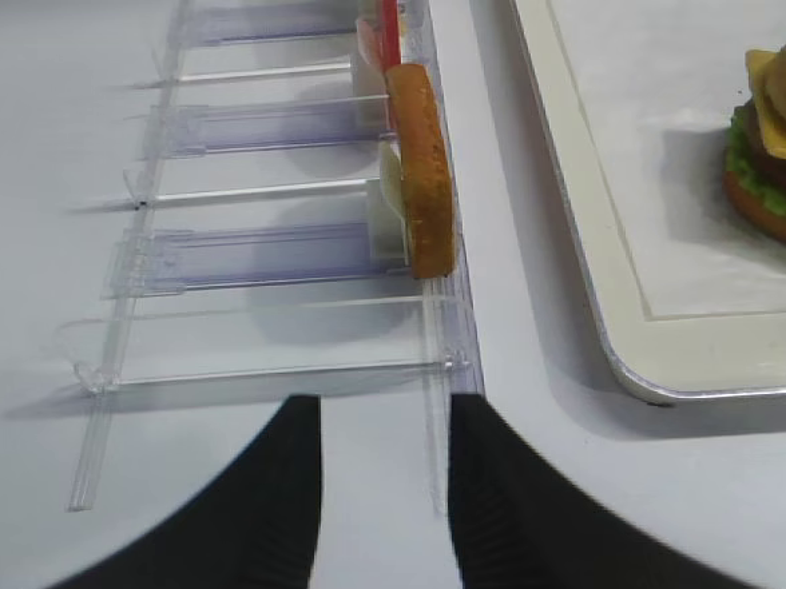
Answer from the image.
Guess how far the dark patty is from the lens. around 35.0 centimeters
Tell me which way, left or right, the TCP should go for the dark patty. right
